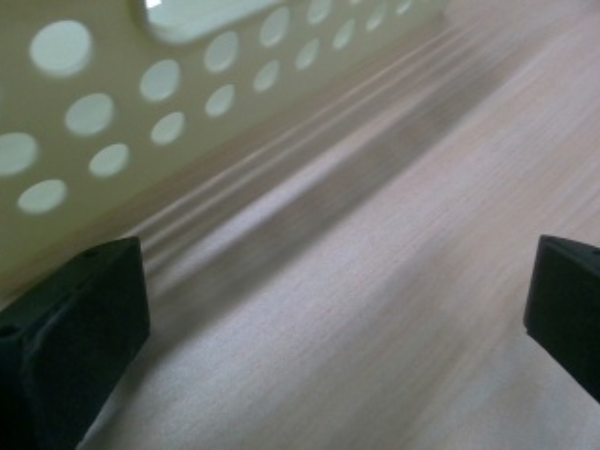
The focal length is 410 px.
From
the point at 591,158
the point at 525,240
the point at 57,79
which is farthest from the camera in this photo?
the point at 591,158

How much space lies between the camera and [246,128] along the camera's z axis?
0.121m

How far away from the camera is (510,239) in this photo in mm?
127

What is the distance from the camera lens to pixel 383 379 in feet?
0.335

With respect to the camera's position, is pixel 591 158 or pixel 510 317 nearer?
pixel 510 317

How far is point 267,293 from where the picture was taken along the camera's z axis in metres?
0.106

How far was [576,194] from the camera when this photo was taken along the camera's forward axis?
0.139m

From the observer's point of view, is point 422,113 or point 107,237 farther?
point 422,113

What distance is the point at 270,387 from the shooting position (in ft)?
0.318

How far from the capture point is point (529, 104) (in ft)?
0.506

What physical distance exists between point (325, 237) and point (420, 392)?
1.86 inches

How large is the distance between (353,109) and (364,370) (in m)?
0.084

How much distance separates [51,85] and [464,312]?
109 mm

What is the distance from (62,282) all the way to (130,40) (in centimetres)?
4.3

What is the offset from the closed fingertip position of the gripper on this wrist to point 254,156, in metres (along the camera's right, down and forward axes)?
(-0.023, -0.028, 0.010)

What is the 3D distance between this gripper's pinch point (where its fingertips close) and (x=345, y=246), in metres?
0.005

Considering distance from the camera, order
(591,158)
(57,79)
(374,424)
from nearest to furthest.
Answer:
(57,79) < (374,424) < (591,158)

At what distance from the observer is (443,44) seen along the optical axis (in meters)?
0.161

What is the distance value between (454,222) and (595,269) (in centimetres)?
5.3

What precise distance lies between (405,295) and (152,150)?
76mm

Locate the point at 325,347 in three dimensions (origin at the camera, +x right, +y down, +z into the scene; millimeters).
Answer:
(6, 31, 103)

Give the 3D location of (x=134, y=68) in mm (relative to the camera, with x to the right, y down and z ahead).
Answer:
(-31, -29, 74)

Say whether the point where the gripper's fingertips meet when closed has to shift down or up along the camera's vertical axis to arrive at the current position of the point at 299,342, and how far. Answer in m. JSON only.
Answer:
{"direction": "down", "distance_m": 0.022}

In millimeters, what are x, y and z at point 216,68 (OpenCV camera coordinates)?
(-19, -35, 90)

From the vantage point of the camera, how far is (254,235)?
0.370 ft

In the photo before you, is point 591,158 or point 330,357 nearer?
point 330,357

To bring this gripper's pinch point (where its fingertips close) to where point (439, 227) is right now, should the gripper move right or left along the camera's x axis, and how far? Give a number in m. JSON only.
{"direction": "right", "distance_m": 0.034}
